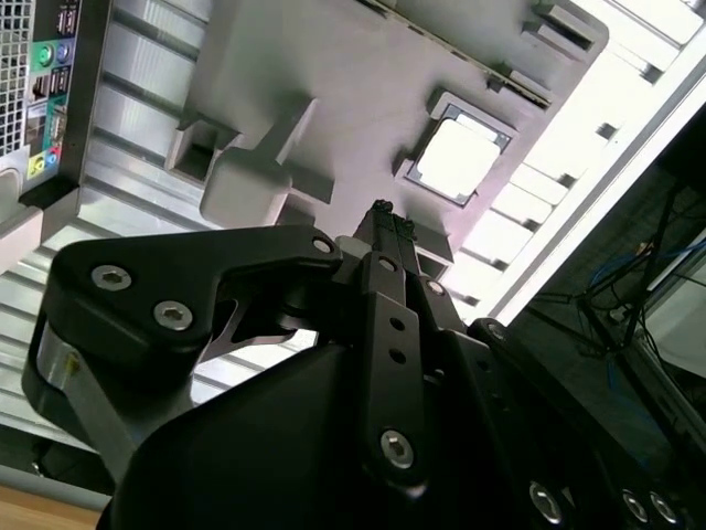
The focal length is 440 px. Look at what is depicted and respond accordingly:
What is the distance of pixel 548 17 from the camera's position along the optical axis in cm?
23.3

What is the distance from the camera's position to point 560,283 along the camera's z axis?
4.359ft

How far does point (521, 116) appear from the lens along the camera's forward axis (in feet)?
0.922

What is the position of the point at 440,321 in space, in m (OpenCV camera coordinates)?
(0.022, 0.015, 0.110)

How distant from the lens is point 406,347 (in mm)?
88

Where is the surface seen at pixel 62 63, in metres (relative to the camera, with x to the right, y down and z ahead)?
(-0.169, -0.117, 0.253)

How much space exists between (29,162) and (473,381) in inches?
11.63

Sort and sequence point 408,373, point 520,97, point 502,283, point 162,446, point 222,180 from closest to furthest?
point 162,446 → point 408,373 → point 222,180 → point 520,97 → point 502,283

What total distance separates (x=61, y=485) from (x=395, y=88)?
968 mm

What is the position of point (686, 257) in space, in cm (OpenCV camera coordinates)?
(85.9, -1.3, 110.7)

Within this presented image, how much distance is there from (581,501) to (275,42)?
0.891 ft

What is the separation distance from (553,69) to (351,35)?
0.125m

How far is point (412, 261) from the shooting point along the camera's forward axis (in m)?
0.137

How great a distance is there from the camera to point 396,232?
0.153m

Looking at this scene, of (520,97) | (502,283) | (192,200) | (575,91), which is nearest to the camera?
(520,97)

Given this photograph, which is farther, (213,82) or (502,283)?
(502,283)

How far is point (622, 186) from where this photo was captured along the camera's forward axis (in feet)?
1.011

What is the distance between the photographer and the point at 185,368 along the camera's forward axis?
72 mm

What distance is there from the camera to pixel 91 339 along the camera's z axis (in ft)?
0.229

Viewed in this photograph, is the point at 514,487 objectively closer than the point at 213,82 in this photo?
Yes

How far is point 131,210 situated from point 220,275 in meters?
0.288

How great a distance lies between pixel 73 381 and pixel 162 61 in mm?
262

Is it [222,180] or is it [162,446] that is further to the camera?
[222,180]
